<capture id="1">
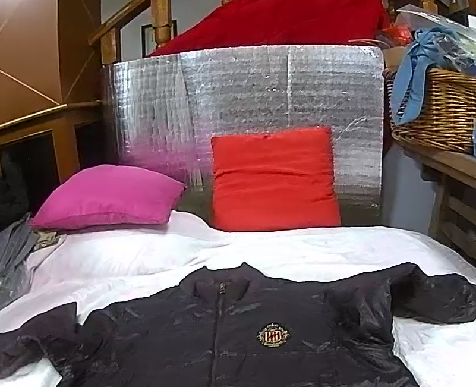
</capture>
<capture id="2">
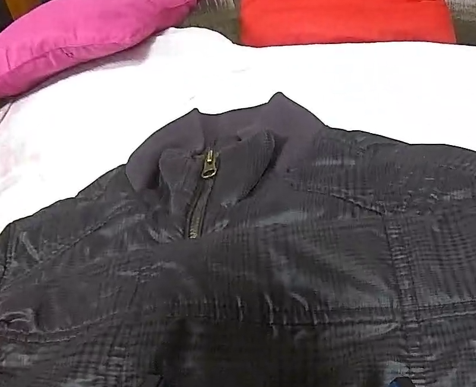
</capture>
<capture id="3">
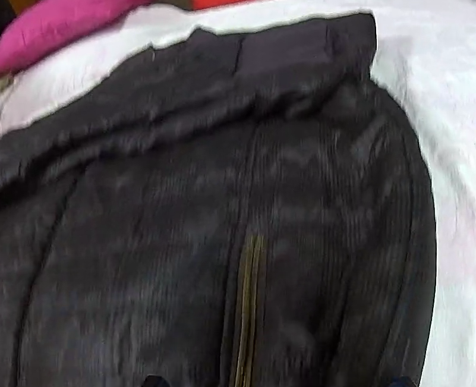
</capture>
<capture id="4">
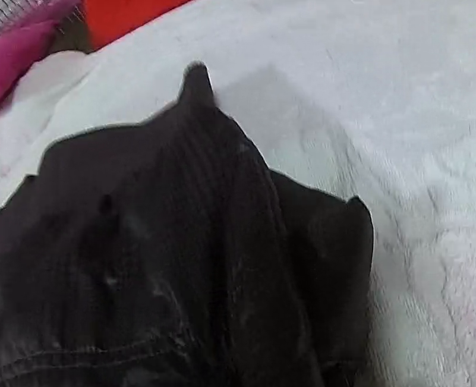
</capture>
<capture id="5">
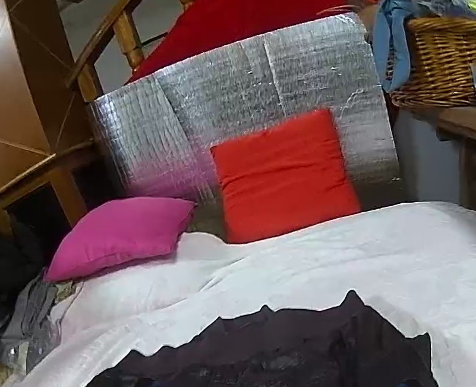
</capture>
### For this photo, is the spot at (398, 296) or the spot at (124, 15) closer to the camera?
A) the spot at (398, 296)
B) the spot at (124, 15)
A) the spot at (398, 296)

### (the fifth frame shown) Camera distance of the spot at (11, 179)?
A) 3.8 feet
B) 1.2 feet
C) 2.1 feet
A) 3.8 feet

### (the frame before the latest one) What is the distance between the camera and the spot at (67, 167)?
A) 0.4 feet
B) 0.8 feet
B) 0.8 feet

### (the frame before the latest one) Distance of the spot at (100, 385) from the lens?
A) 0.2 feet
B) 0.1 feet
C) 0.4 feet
C) 0.4 feet

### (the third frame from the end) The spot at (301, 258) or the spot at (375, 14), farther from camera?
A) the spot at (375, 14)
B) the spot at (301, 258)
A) the spot at (375, 14)

